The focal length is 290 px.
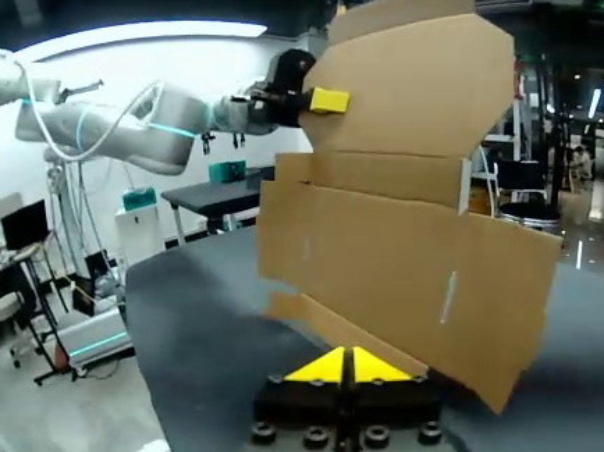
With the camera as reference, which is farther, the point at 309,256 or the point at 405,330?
the point at 309,256

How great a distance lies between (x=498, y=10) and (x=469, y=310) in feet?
11.137

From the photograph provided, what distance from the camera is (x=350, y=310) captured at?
29.7 centimetres

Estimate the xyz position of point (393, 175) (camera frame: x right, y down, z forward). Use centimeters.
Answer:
(8.0, -4.5, 24.8)

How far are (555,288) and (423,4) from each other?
0.481 meters

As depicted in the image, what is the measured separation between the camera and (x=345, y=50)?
0.945 feet

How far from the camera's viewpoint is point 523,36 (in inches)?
78.17

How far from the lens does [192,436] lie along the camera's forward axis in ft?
0.698

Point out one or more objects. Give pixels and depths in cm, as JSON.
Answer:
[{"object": "box", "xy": [394, 228], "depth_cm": 24.3}]

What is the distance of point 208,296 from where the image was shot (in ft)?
1.594

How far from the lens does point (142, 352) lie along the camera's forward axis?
34.0 cm

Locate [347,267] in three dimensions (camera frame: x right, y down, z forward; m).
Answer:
(0.046, 0.043, 0.294)

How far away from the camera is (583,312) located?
0.271 m

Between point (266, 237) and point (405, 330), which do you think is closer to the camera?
point (405, 330)

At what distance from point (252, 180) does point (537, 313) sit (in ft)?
5.135

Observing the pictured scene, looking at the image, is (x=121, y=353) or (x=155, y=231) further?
(x=155, y=231)

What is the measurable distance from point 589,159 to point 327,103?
18.689ft

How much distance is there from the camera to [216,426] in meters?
0.226
